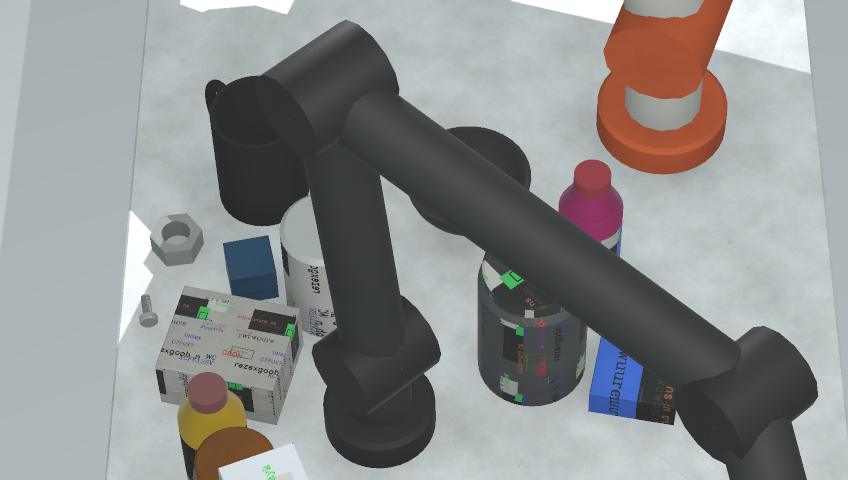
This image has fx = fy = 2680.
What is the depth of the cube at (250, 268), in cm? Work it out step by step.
Real size ≈ 5.1 cm
Edges: (245, 239), (256, 299)
Size in pixels = √((256 - 245)² + (299 - 239)²) = 61 px
Depth = focal length × real size / size in pixels = 2680 × 5.1 / 61 = 224.1 cm
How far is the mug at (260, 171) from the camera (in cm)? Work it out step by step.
Real size ≈ 13.0 cm
Edges: (246, 77), (269, 225)
Size in pixels = √((269 - 246)² + (225 - 77)²) = 150 px
Depth = focal length × real size / size in pixels = 2680 × 13.0 / 150 = 232.3 cm
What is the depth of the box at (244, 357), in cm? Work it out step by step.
Real size ≈ 10.8 cm
Edges: (164, 341), (294, 368)
Size in pixels = √((294 - 164)² + (368 - 341)²) = 133 px
Depth = focal length × real size / size in pixels = 2680 × 10.8 / 133 = 217.6 cm
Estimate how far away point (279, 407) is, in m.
2.161
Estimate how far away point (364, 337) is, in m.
2.026
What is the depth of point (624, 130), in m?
2.291
